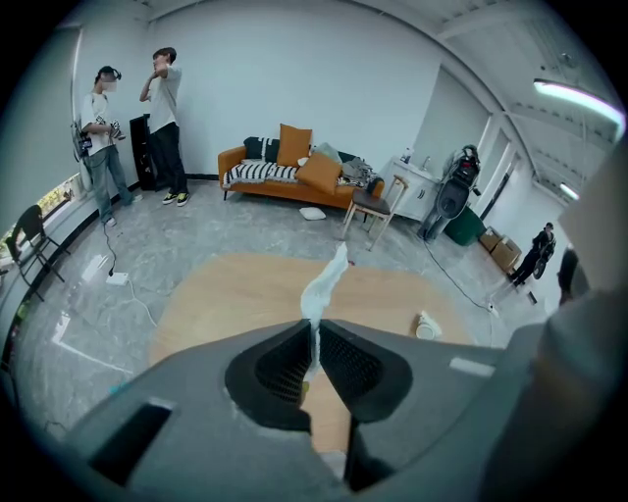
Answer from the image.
measured distance the surface at <222, 139> to the surface at <196, 251> (centimeters): 155
the surface at <327, 220> camera depth (centimeters): 160
measured depth of the surface at <196, 251> (centimeters): 95
farther from viewpoint the surface at <422, 140> vs the surface at <261, 270>: surface at <422, 140>
farther from viewpoint the surface at <365, 362> vs the surface at <289, 318>: surface at <289, 318>
depth to the surface at <222, 139> (centimeters): 150
